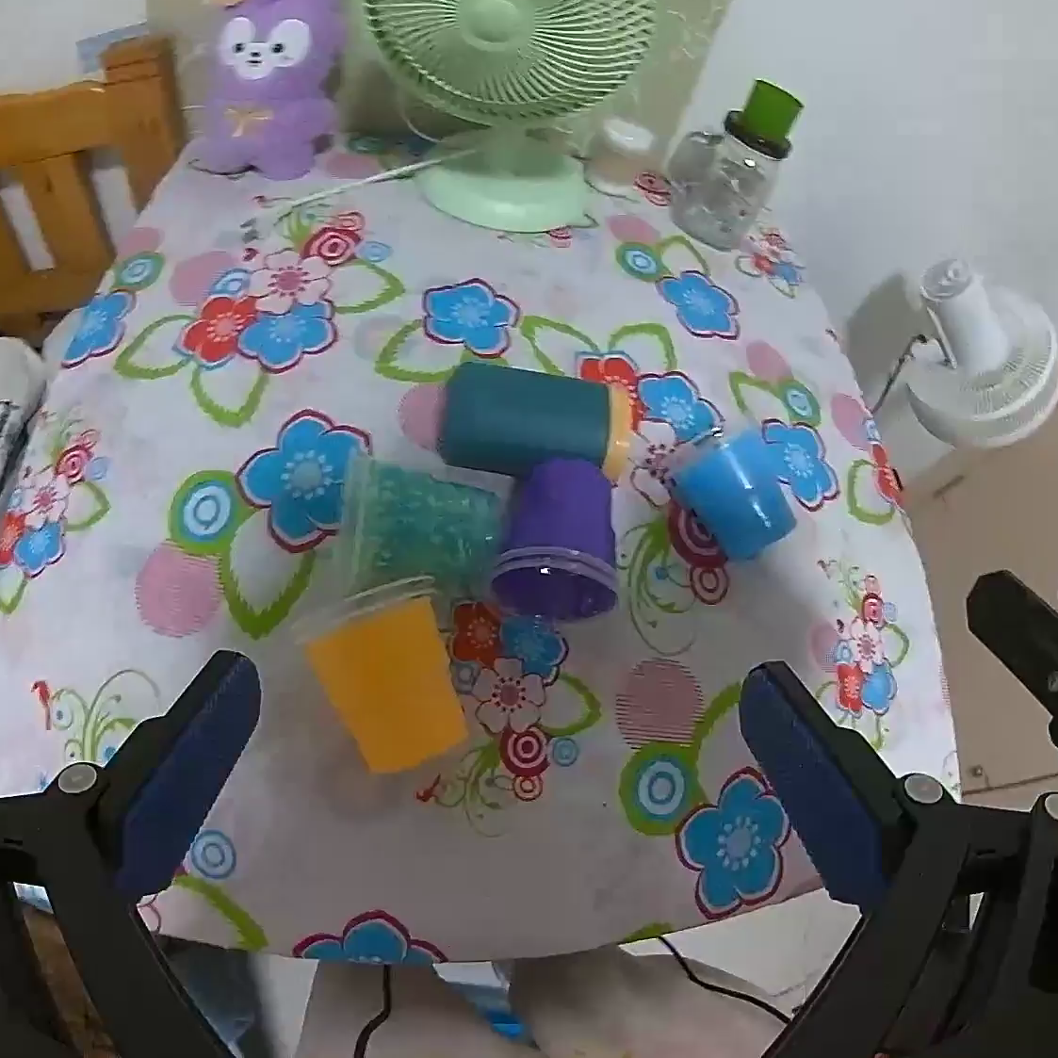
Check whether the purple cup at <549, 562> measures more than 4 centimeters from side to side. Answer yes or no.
yes
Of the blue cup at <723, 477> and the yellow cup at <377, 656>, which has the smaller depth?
the yellow cup
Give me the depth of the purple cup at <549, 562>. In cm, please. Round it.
approximately 27 centimeters
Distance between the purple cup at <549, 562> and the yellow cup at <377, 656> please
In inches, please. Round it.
approximately 4 inches
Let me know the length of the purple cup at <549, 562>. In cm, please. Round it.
approximately 9 centimeters
